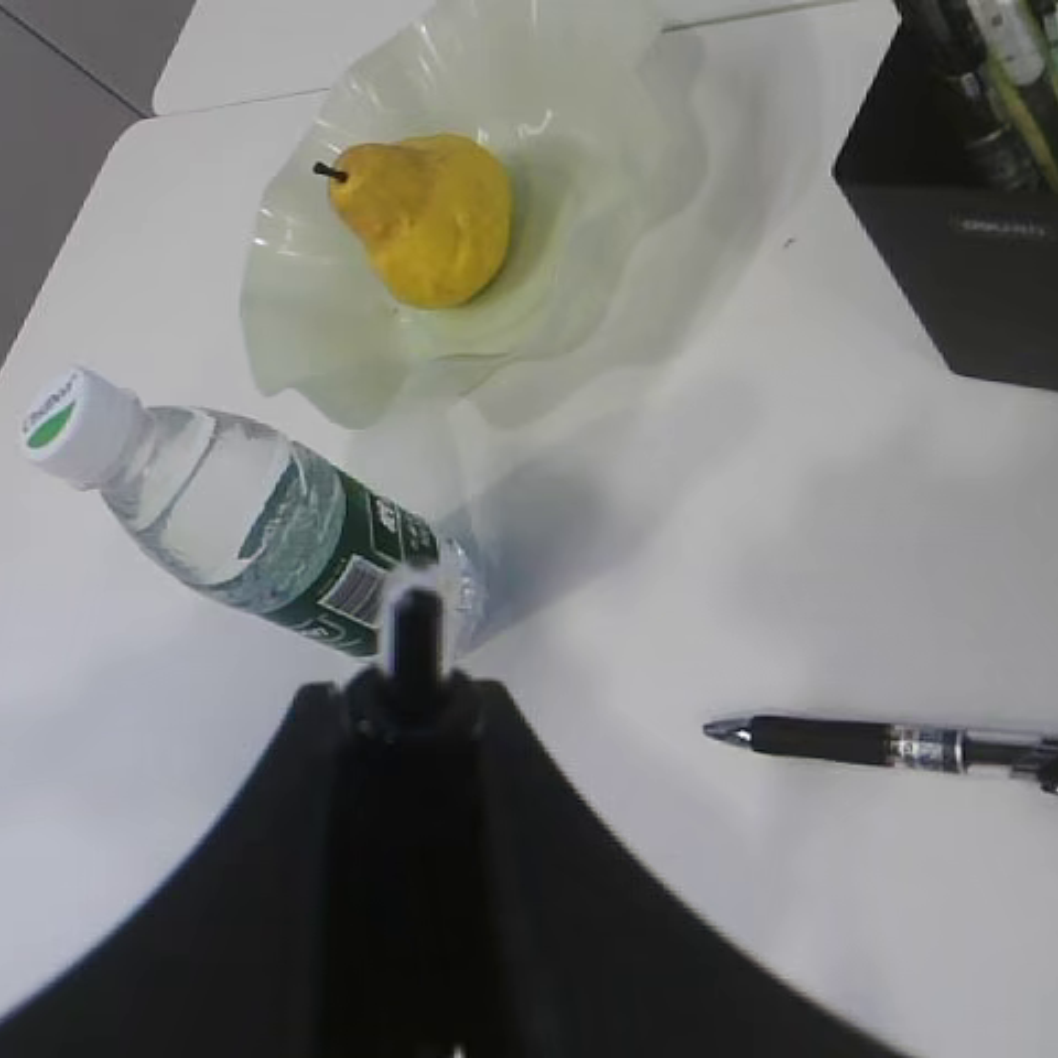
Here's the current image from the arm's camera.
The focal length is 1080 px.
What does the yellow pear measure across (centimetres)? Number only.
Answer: 6.9
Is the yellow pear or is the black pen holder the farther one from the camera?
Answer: yellow pear
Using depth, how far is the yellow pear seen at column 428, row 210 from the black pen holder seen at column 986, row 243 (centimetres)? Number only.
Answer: 23.4
